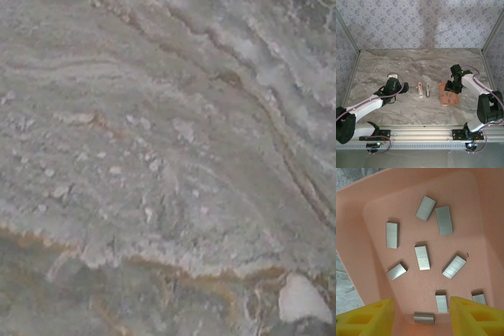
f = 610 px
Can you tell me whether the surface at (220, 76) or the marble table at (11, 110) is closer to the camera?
The marble table at (11, 110)

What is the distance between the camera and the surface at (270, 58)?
10.6 inches

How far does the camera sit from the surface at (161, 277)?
8.4 inches

